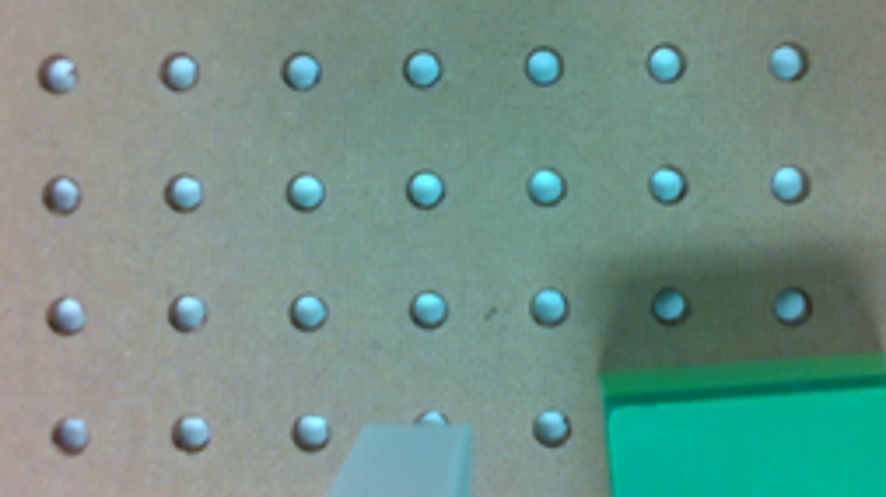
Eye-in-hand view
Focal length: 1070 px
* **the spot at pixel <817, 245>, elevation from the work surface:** 0.0cm
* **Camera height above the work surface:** 22.4cm
